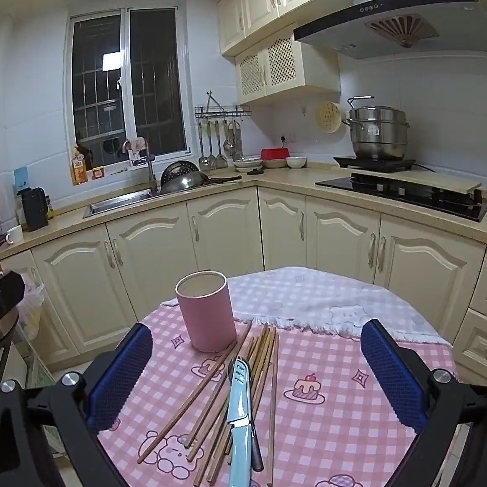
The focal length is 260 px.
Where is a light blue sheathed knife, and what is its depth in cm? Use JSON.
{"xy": [240, 390], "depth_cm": 29.7}
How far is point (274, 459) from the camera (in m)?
0.218
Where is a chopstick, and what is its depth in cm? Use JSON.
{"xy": [184, 407], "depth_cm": 28.9}
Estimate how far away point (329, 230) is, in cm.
110.5
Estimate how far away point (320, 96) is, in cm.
149.5
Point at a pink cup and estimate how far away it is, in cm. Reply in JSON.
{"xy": [214, 337], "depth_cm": 38.5}
